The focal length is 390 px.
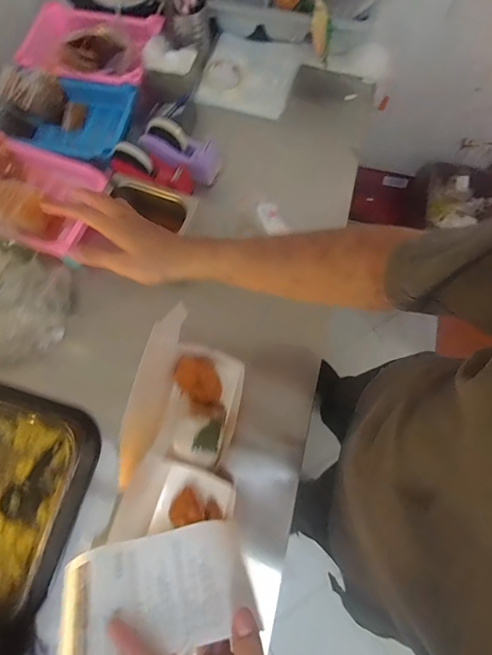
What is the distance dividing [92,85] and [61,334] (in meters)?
0.557

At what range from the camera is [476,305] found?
0.338 metres

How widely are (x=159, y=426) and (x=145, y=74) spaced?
0.701 meters

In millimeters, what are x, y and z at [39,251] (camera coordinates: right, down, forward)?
(-380, -140, 690)

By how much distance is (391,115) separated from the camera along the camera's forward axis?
1303mm

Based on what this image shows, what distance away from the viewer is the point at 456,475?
11.84 inches

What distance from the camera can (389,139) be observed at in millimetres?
1402

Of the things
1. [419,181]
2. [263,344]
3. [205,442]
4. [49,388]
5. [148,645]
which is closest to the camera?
[148,645]

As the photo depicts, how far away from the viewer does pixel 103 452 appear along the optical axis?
2.280 feet

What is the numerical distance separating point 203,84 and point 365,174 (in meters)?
0.926

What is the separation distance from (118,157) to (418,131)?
42.39 inches

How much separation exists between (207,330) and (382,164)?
105.3 centimetres

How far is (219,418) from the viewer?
2.147 ft

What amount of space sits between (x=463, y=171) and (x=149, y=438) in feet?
4.774

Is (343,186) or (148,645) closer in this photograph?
(148,645)

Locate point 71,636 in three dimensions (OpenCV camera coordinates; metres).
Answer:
(-0.128, 0.225, 0.291)

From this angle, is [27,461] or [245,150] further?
[245,150]

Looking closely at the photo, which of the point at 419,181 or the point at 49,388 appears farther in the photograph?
the point at 419,181

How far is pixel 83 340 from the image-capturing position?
73.3 centimetres

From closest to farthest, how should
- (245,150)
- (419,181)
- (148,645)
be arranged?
(148,645) → (245,150) → (419,181)

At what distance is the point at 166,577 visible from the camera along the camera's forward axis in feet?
1.042

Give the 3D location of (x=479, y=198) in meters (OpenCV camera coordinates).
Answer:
(0.760, -0.426, 1.300)

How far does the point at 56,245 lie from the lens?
0.708 metres
